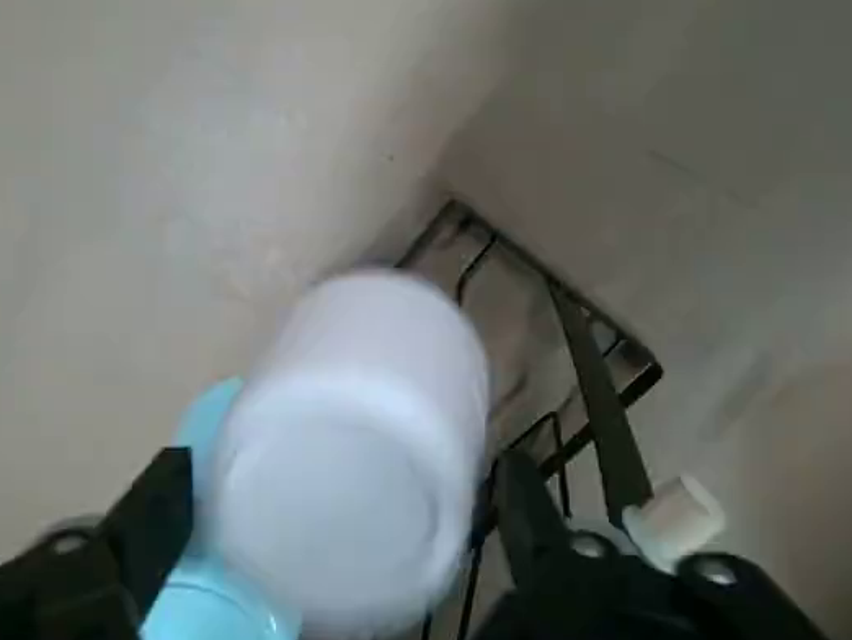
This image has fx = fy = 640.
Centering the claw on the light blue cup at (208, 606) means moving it 3.7 cm left and 3.8 cm down.
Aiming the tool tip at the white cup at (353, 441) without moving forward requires 0.1 cm right and 0.9 cm up.
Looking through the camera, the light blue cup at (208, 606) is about 16.2 cm away.
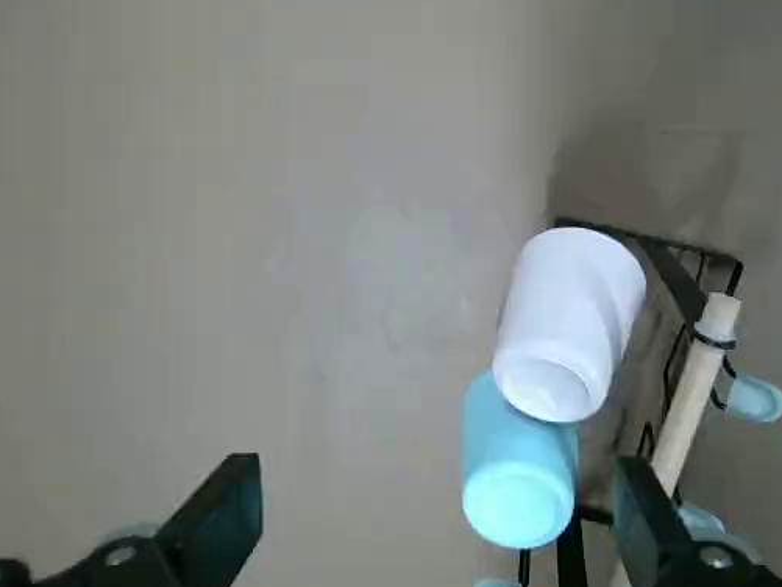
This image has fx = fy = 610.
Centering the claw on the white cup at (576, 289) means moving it 5.7 cm right and 2.0 cm up.
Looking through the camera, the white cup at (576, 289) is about 30.6 cm away.
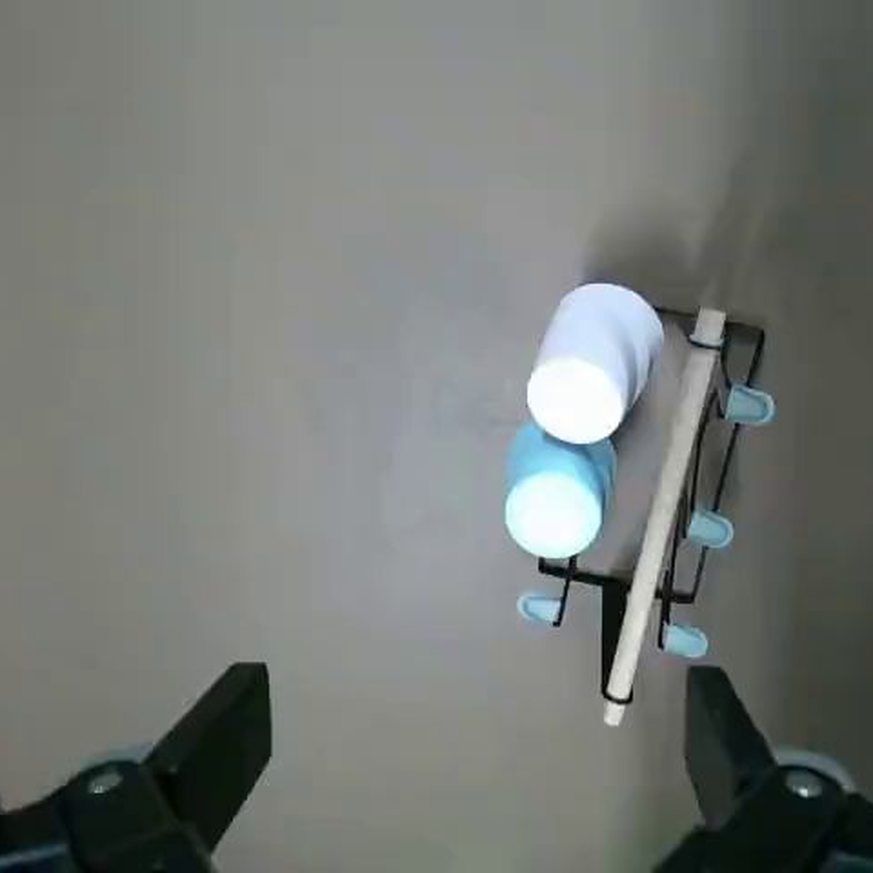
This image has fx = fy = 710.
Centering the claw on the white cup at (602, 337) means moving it 5.2 cm right and 8.1 cm up.
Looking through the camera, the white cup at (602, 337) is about 40.9 cm away.
